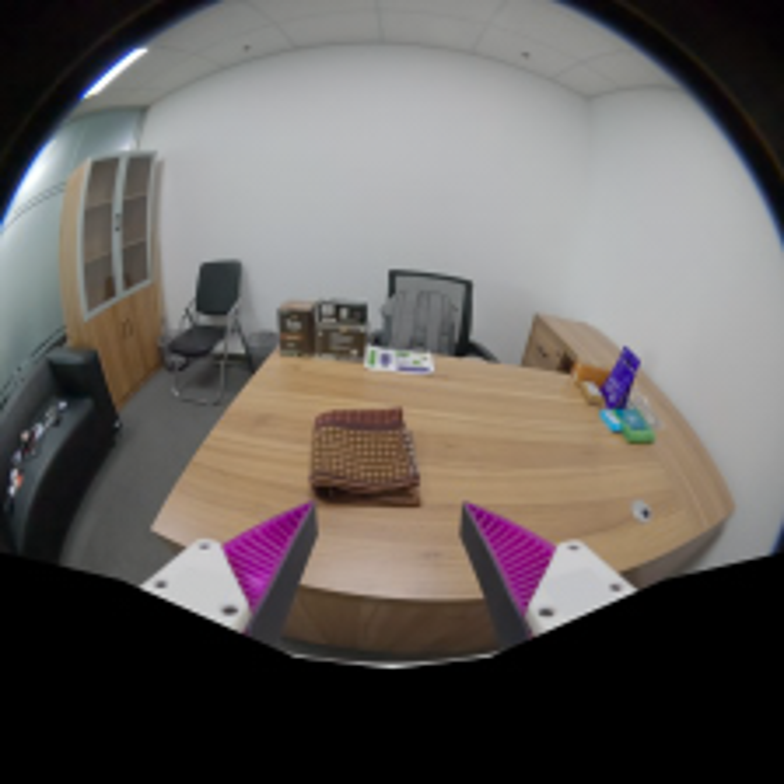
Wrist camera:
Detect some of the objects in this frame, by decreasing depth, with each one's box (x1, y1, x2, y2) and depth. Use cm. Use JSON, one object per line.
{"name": "black mesh office chair", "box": [168, 259, 252, 406], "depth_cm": 178.9}
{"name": "wooden cabinet", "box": [522, 315, 578, 374], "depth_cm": 146.3}
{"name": "black mesh office chair", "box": [374, 270, 497, 364], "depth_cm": 129.2}
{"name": "gray backpack", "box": [382, 290, 458, 357], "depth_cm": 128.6}
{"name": "white paper booklet", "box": [364, 346, 434, 374], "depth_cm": 88.4}
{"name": "orange box", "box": [570, 364, 609, 388], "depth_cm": 88.1}
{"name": "cardboard box", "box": [315, 322, 368, 360], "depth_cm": 82.2}
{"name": "cardboard box", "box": [315, 298, 368, 326], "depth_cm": 78.3}
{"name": "cardboard box", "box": [276, 301, 315, 357], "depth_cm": 78.0}
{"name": "purple package", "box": [602, 346, 640, 410], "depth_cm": 74.8}
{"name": "blue package", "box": [598, 410, 623, 434], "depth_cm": 72.4}
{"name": "green package", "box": [623, 420, 654, 444], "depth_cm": 65.7}
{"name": "brown woven cloth", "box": [312, 410, 420, 508], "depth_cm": 50.6}

